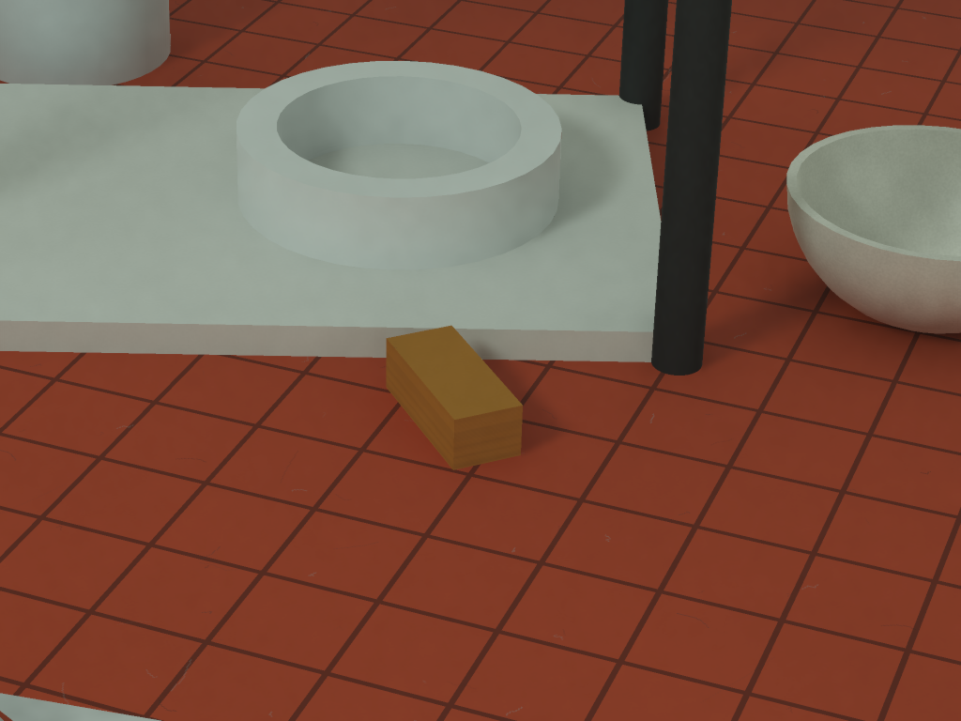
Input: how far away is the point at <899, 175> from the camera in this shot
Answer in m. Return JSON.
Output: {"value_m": 0.769}
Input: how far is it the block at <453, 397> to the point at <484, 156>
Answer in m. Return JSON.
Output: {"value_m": 0.160}
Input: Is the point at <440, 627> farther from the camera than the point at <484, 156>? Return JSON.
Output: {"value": false}
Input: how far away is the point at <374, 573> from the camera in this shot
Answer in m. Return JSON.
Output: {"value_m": 0.616}
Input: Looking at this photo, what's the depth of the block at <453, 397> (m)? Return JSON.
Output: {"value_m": 0.660}
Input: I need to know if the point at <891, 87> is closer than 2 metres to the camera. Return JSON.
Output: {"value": true}
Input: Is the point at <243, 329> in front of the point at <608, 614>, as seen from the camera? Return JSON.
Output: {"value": false}
